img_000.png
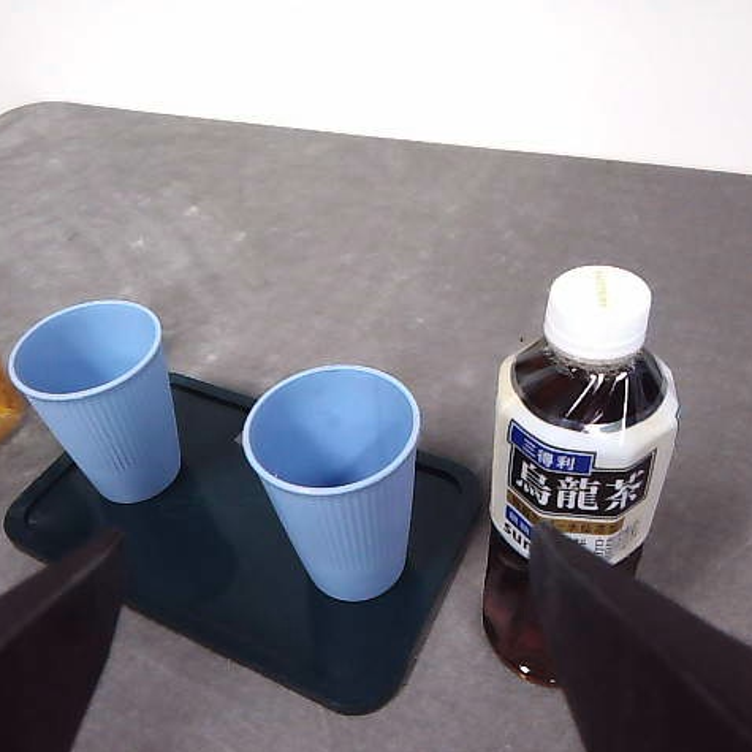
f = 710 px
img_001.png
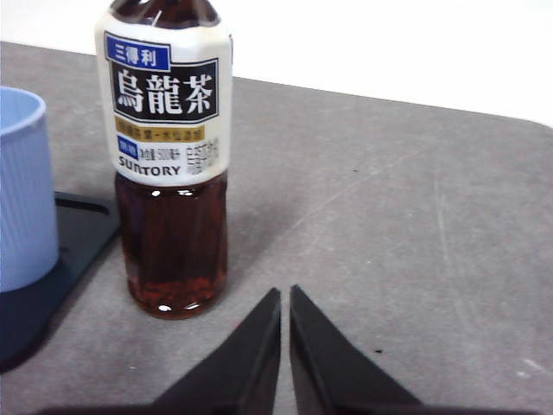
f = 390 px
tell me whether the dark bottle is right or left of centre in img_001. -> left
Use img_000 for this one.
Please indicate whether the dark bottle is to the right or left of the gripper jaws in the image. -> right
